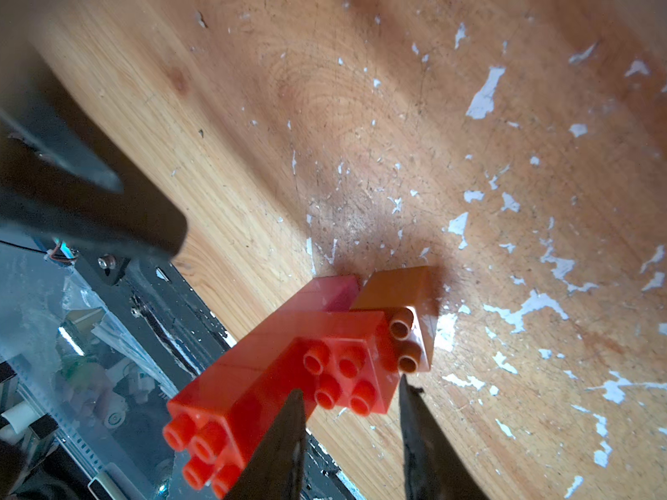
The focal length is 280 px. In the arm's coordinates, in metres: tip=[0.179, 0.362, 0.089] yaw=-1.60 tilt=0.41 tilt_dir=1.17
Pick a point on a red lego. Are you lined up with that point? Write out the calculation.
Red lego: pixel (326, 349)
Spot straight below the gripper: (366, 380)
Gap right in the image ~ -0.017 m
Gap up in the image ~ 0.008 m
Image right, in the arm's axes = (cos(yaw), sin(yaw)) = (cos(-1.60), sin(-1.60)) = (-0.029, -1.000)
Image up, in the arm's axes = (-sin(yaw), cos(yaw)) = (1.000, -0.029)
Move = gap right * image right + gap up * image up = -0.017 * (-0.029, -1.000) + 0.008 * (1.000, -0.029) = (0.008, 0.017) m
Target = tip + move = (0.179, 0.362) + (0.008, 0.017) = (0.187, 0.379) m
Distance to move = sqrt(0.008**2 + 0.017**2) = 0.019 m
Lined up (within 0.02 m)? 0.019 < 0.02, so yes
